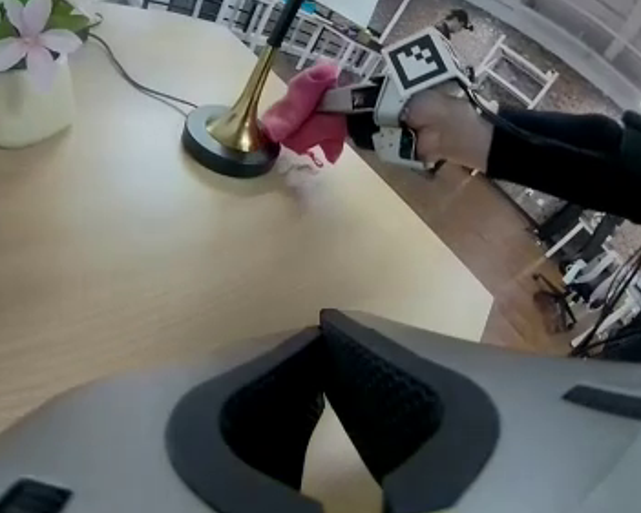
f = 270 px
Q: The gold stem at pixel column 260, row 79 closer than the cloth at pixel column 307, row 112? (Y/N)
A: Y
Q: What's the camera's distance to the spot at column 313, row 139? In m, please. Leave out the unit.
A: 0.348
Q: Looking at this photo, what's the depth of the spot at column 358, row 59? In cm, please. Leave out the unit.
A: 356.4
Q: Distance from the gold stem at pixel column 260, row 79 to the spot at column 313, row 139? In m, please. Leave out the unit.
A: 0.112
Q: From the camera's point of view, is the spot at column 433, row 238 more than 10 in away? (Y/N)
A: Y
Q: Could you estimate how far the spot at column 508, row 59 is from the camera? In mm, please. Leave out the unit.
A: 2870
